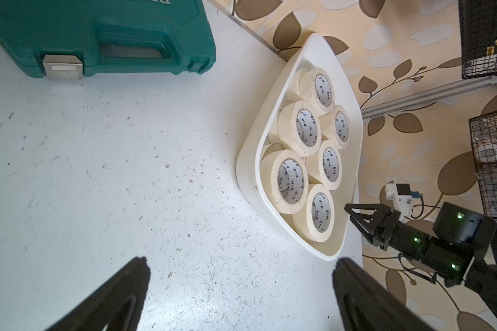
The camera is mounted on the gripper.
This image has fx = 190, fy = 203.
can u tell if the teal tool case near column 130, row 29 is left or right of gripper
The teal tool case near column 130, row 29? left.
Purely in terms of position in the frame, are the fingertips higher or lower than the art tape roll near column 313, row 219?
In the frame, the fingertips appear lower than the art tape roll near column 313, row 219.
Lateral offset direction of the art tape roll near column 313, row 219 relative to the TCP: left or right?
Right, as far as I can tell.
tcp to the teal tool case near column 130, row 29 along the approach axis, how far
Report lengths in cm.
22.5 centimetres more.
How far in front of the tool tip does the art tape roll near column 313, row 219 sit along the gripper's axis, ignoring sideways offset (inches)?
Approx. 9.4 inches.
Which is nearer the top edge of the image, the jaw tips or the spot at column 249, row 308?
The jaw tips are closer to the top edge than the spot at column 249, row 308.
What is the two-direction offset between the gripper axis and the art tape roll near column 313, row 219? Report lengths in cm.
Move the gripper 14.7 centimetres right and 19.8 centimetres down.
